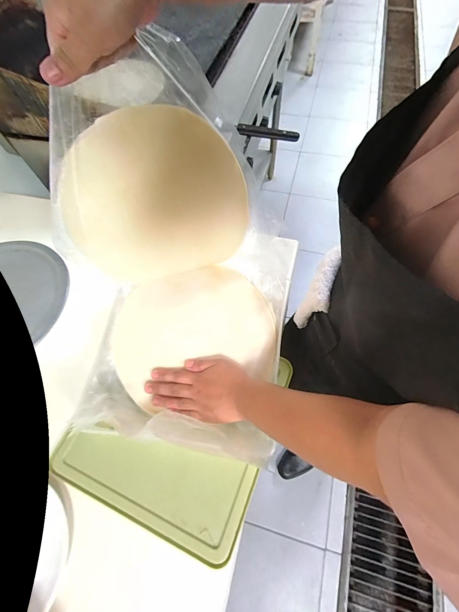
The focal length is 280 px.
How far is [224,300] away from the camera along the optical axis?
0.493 metres

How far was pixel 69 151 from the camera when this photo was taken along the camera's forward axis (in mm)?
299

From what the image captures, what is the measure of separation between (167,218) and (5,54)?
72.2cm

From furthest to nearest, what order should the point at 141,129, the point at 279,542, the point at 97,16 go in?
1. the point at 279,542
2. the point at 141,129
3. the point at 97,16

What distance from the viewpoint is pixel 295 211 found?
5.936ft

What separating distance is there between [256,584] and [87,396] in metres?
0.985

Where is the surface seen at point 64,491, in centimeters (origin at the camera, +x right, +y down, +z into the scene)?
(-24.6, 27.5, 42.0)

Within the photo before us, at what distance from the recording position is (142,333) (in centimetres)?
47.2

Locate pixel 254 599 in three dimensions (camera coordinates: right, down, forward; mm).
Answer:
(81, 965, 928)

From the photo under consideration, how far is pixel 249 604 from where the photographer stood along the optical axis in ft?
3.021

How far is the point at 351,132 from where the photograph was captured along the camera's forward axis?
2.046 metres

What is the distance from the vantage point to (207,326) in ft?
1.602

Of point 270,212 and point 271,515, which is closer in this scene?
point 271,515

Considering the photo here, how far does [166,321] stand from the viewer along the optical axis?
483mm

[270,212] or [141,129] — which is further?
[270,212]

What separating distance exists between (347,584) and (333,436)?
3.661ft

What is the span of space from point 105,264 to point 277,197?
5.191ft

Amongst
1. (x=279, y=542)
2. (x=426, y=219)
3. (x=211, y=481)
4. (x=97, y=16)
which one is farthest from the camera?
(x=279, y=542)

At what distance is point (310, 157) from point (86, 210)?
1.945m

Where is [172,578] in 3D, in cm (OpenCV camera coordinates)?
(-8.6, 41.2, 42.7)

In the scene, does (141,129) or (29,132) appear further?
(29,132)

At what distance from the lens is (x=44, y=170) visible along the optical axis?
800 mm

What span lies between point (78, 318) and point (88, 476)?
10.28 inches
